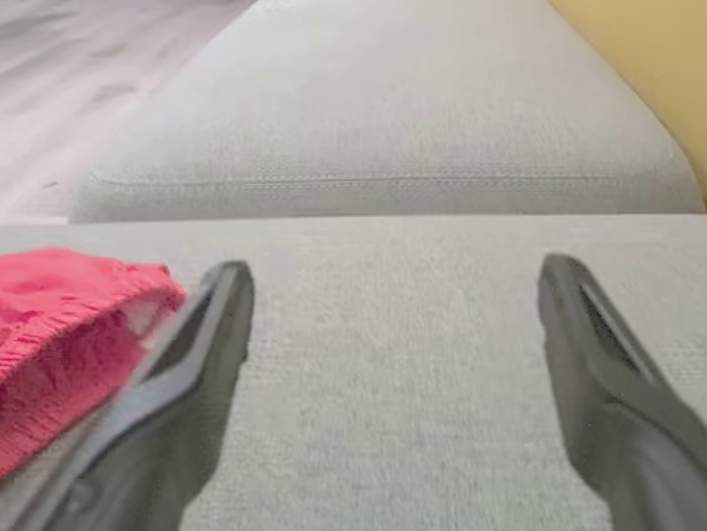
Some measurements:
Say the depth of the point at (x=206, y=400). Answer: 8.7 centimeters.
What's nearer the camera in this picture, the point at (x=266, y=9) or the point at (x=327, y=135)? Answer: The point at (x=327, y=135).
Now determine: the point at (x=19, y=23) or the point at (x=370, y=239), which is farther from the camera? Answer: The point at (x=19, y=23).
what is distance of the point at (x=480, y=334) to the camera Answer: 30.4 centimeters.
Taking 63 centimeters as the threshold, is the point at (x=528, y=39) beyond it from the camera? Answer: Yes.
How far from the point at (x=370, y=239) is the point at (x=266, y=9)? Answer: 84.7 centimeters.
